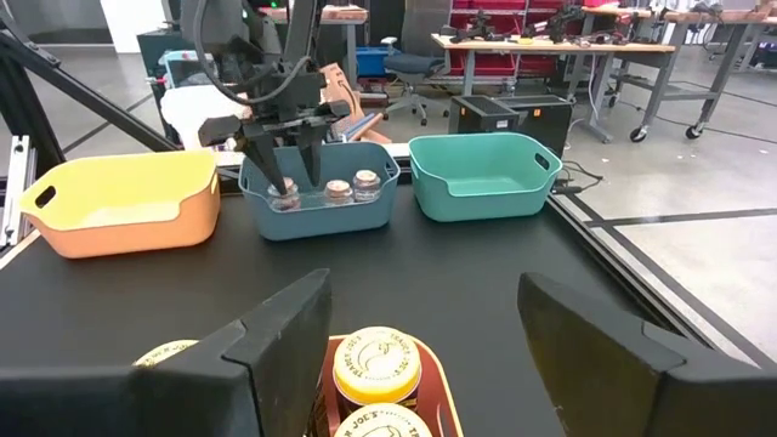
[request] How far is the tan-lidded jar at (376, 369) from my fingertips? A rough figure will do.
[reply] 12 centimeters
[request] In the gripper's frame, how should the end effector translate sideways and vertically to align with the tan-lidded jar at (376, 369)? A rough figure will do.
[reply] 2 centimeters to the left / 10 centimeters down
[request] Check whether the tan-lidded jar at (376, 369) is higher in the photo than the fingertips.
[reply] no
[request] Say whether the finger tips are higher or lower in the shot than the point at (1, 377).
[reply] higher
